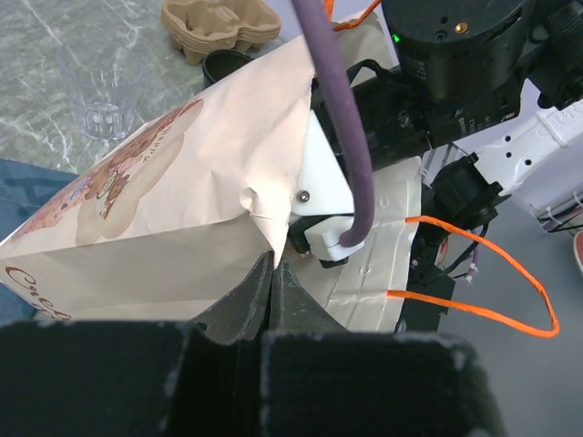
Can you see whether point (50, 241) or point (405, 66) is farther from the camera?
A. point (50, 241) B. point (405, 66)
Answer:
A
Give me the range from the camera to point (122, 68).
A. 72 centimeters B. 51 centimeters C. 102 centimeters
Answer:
B
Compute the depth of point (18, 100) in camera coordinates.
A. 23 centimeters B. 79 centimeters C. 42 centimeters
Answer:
C
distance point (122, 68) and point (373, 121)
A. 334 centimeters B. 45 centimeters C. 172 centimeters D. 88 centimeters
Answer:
B
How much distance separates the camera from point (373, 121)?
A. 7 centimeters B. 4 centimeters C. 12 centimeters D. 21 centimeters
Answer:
D
